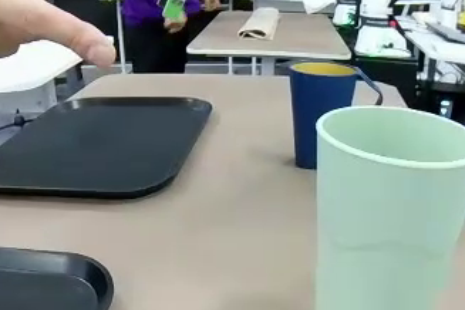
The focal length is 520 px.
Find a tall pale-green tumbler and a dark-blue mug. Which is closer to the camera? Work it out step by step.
Tall pale-green tumbler: at (397, 168), depth ~ 21.9 cm
Dark-blue mug: at (322, 87), depth ~ 53.6 cm
Comparison: 21.9 < 53.6
Closer: tall pale-green tumbler
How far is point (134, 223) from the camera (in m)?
0.48
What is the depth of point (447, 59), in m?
2.05
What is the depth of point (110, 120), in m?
0.75
